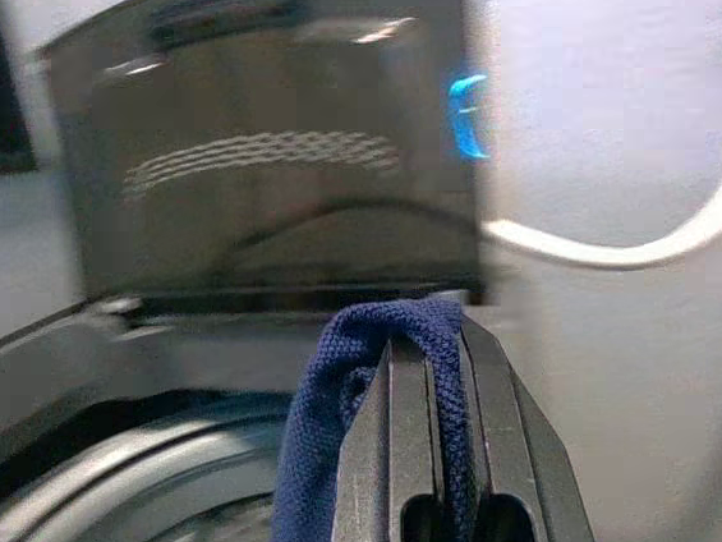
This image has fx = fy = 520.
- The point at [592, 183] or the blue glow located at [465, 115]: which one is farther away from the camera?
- the point at [592, 183]
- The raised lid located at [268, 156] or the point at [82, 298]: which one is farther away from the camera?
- the point at [82, 298]
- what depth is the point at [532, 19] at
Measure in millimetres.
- 513 millimetres
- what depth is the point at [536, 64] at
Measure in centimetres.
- 52.3 centimetres
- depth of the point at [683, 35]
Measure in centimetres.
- 48.3 centimetres
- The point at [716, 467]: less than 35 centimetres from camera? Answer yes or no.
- no
